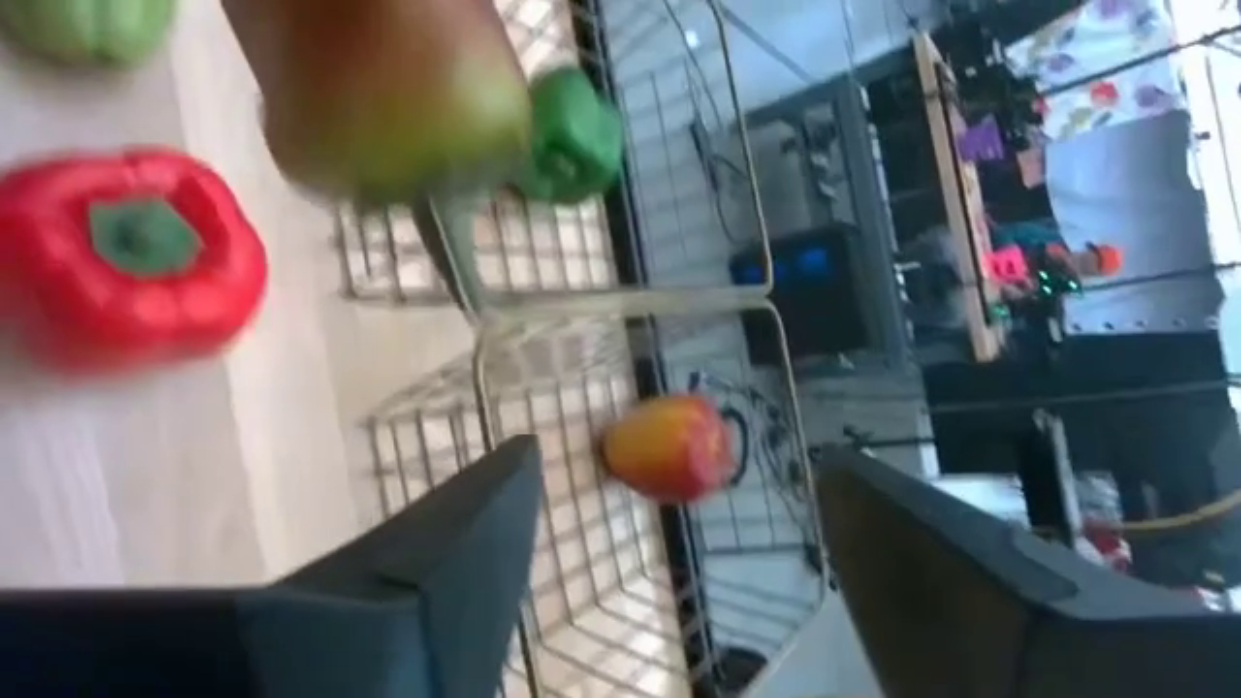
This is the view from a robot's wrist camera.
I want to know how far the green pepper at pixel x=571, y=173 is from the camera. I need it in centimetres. 40.0cm
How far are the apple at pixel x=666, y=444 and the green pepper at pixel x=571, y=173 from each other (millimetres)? 186mm
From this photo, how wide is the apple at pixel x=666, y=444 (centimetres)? 8.8cm
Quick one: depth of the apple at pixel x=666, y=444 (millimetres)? 416mm
